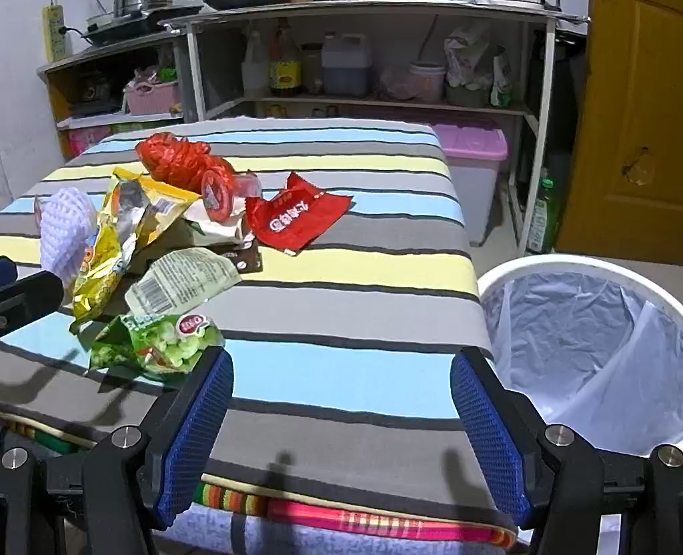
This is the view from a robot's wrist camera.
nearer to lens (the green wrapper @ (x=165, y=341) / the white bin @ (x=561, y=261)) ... the green wrapper
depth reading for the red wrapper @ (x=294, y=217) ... 35.7 cm
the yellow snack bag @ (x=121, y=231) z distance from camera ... 25.2 cm
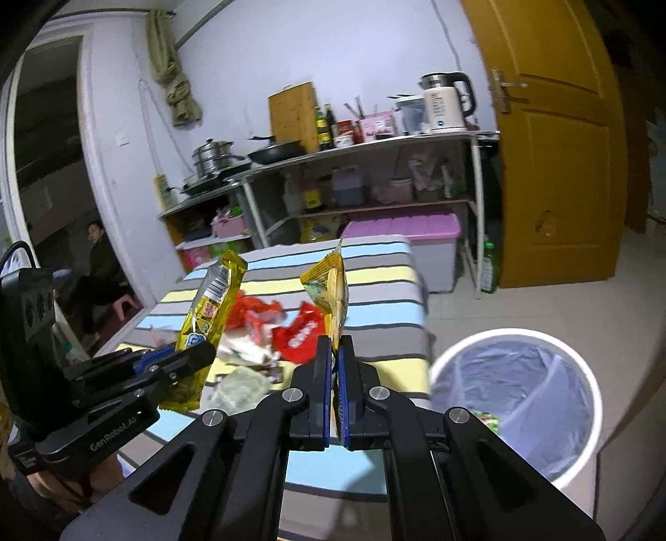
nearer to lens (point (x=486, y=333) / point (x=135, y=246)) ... point (x=486, y=333)
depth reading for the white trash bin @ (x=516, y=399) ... 30.6 cm
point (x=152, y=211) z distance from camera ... 126.5 cm
